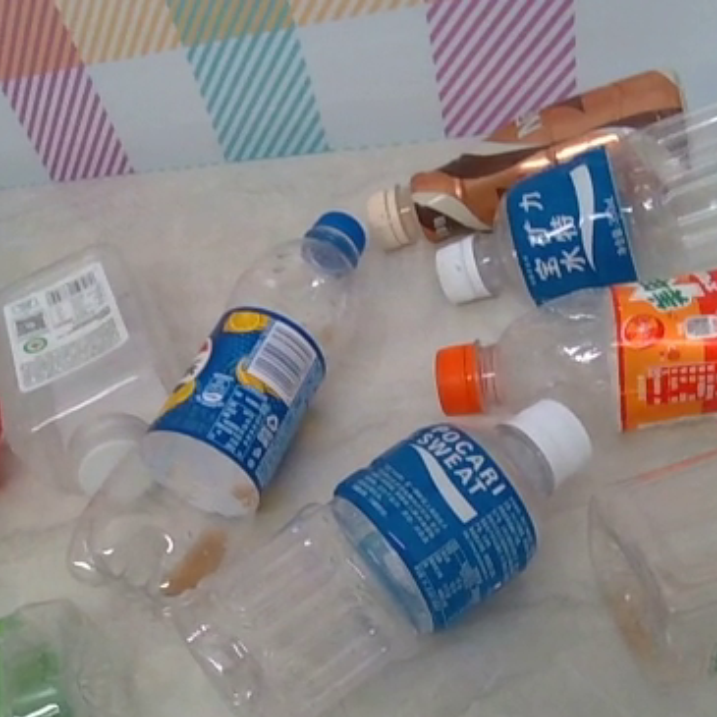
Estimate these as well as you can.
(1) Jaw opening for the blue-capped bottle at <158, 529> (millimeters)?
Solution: The blue-capped bottle at <158, 529>: about 54 millimeters.
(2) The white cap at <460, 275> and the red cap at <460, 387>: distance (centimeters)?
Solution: 8.9 centimeters
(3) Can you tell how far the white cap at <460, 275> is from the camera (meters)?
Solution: 0.381 meters or so.
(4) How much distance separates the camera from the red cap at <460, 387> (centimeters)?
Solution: About 31.9 centimeters from the camera.
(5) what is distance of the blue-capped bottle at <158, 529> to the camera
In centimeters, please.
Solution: The camera is 29.3 centimeters from the blue-capped bottle at <158, 529>.
